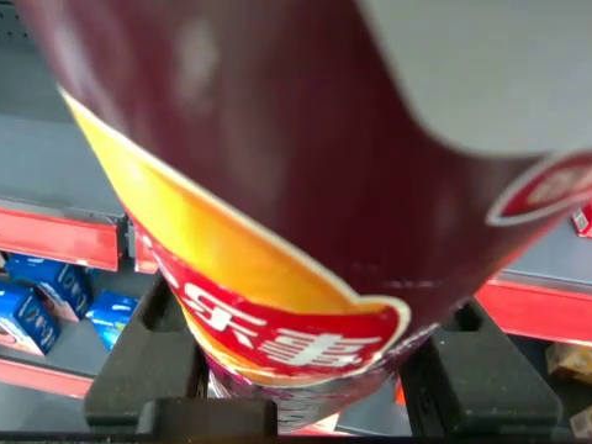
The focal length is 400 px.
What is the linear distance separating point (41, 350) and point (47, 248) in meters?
0.41

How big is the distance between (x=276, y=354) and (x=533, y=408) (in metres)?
0.04

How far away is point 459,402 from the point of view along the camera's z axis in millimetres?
71

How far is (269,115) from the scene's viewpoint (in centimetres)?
3.6

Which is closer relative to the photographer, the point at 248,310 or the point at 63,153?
the point at 248,310

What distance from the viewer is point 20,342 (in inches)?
25.07

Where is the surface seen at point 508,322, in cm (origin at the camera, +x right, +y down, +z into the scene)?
(16.2, 7.7, 31.8)

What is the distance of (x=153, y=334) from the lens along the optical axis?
0.275 feet

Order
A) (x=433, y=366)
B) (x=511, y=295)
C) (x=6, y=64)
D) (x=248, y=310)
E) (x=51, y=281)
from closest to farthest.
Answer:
(x=248, y=310) → (x=433, y=366) → (x=511, y=295) → (x=6, y=64) → (x=51, y=281)

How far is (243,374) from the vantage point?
78mm

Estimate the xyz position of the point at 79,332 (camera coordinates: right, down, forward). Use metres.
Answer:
(-0.381, 0.194, 0.683)

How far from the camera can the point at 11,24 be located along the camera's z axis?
522 millimetres

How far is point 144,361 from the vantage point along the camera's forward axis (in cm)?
7.8

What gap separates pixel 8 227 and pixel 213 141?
0.40 m

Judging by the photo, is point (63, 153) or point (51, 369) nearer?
point (63, 153)

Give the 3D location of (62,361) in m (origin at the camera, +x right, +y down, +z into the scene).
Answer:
(-0.395, 0.237, 0.653)

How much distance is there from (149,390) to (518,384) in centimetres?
6.8

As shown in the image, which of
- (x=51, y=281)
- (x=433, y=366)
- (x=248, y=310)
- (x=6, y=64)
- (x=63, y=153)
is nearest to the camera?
(x=248, y=310)

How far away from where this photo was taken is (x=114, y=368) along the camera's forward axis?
7.7 centimetres

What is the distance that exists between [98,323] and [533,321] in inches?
22.20

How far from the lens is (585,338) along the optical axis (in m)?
0.31

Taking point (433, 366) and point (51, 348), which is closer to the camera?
point (433, 366)

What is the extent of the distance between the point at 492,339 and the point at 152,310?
73mm
